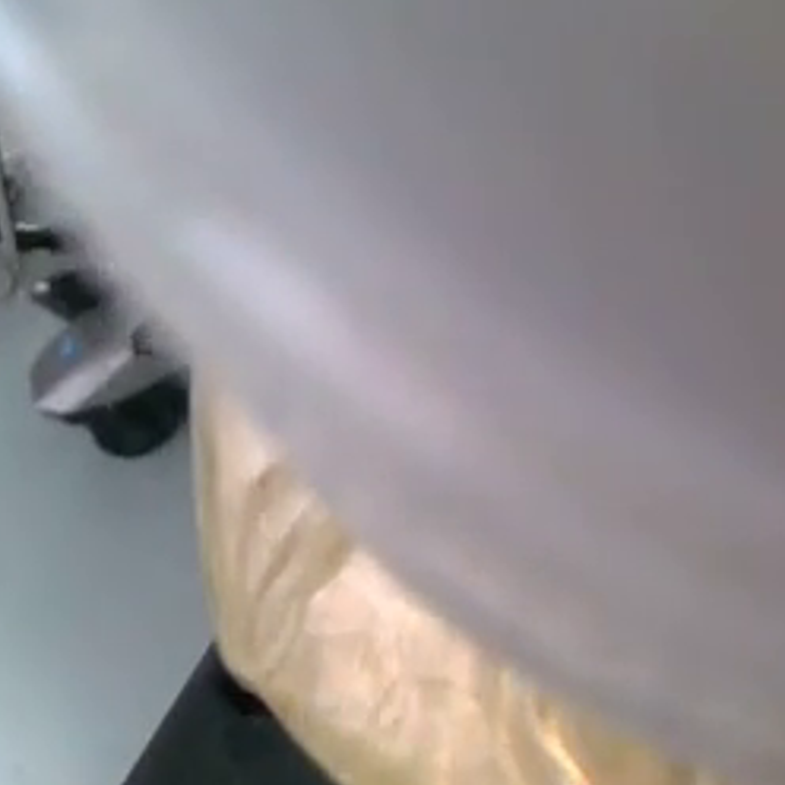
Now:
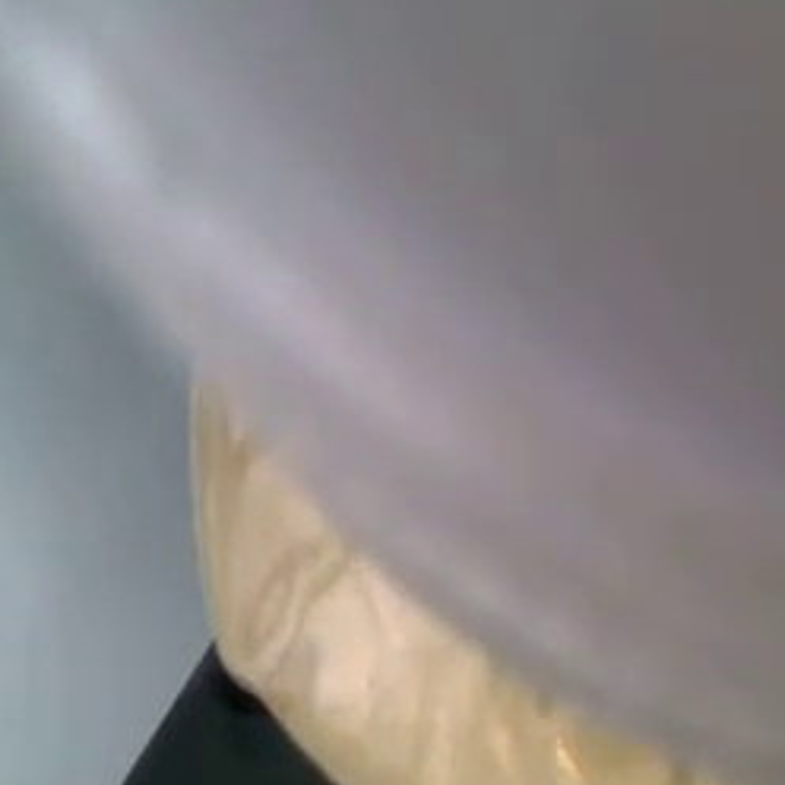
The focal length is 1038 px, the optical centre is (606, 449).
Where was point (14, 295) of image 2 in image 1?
[0, 517]
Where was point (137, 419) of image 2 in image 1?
[135, 604]
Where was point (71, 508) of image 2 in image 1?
[86, 696]
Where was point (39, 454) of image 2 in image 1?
[48, 654]
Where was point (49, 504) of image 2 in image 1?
[65, 698]
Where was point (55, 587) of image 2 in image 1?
[83, 770]
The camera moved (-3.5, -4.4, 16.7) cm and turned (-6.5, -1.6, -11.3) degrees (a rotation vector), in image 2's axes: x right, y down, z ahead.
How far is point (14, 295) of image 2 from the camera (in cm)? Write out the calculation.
In image 1: (0, 517)
Lens distortion: small
Without the rotation = (0, 517) rotated by (6.5, 1.6, 11.3) degrees = (45, 284)
Shift in x = 45 - 14 = 31 px
Pixels from centre = 45 - 606 = -561 px
Depth = (focal length * move right - pixels from centre * move ahead) / shift = (1038 * (-3.5) - (-561) * 16.7) / 31 = (-3633 - (-9368.7)) / 31 = 5735.7 / 31 = 185.0 cm
